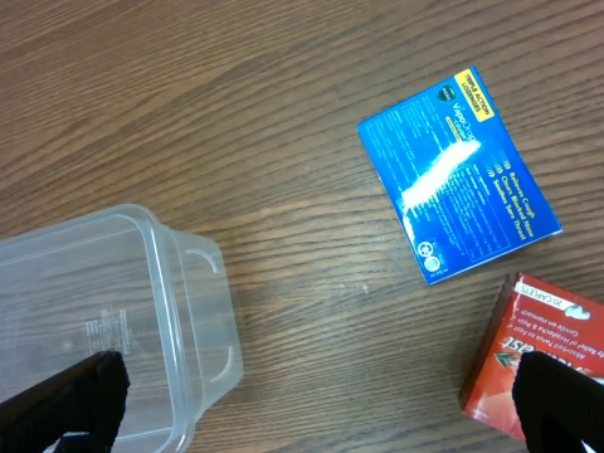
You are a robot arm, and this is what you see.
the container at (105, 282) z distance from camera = 33 centimeters.
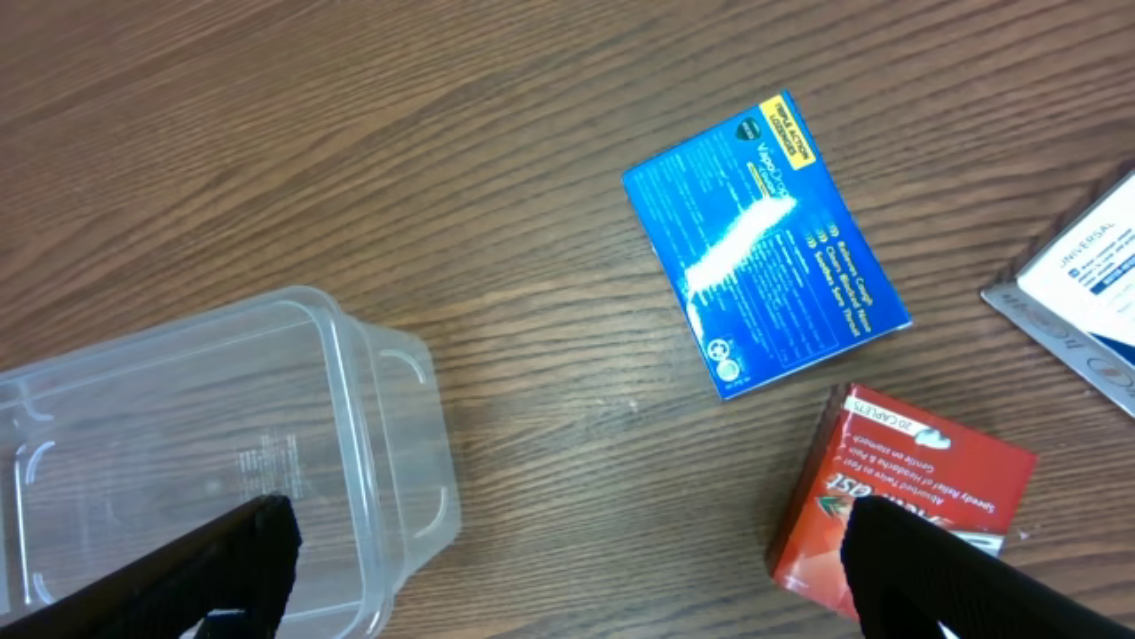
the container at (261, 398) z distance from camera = 33 centimeters.
